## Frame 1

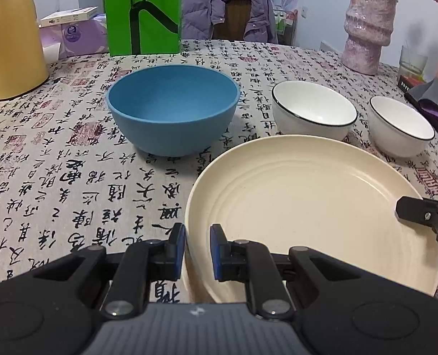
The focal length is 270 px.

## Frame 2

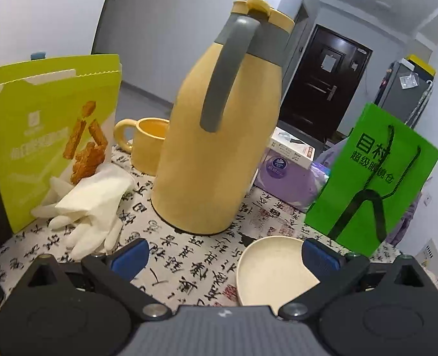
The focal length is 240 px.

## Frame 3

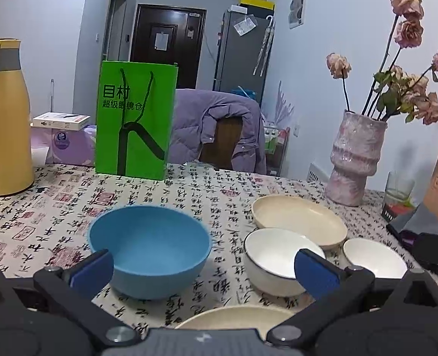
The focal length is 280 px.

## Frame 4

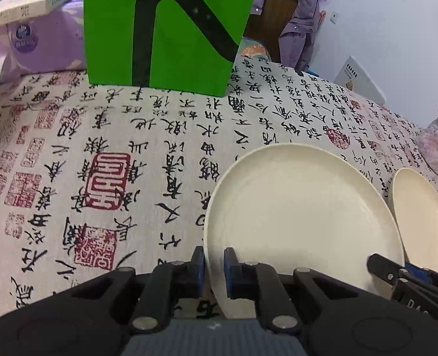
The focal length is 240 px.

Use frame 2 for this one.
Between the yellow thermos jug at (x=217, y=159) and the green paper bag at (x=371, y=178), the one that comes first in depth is the yellow thermos jug.
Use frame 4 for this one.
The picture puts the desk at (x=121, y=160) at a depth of 20.4 centimetres.
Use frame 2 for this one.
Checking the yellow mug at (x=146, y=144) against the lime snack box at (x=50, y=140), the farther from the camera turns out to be the yellow mug.
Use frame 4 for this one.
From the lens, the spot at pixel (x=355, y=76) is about 109.9 centimetres away.
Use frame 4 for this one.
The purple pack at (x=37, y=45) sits 20.8 centimetres from the camera.
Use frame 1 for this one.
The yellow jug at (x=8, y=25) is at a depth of 32.3 centimetres.
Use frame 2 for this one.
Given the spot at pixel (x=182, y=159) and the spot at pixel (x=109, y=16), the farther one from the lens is the spot at pixel (x=109, y=16).
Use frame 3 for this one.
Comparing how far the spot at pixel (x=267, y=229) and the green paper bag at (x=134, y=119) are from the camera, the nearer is the spot at pixel (x=267, y=229).
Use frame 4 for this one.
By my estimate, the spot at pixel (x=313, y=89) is 37.0 centimetres from the camera.
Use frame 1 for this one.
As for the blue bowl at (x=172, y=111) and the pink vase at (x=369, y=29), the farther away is the pink vase.
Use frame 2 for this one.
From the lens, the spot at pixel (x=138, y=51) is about 300.4 centimetres away.
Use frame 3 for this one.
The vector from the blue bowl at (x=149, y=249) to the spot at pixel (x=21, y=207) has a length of 28.8 centimetres.
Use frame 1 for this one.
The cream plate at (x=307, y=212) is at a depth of 21.4 centimetres.
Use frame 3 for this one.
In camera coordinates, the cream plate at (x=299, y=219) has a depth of 60.4 centimetres.
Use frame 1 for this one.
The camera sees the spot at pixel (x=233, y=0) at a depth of 108.5 centimetres.
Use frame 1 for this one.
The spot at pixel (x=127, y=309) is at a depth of 5.8 centimetres.
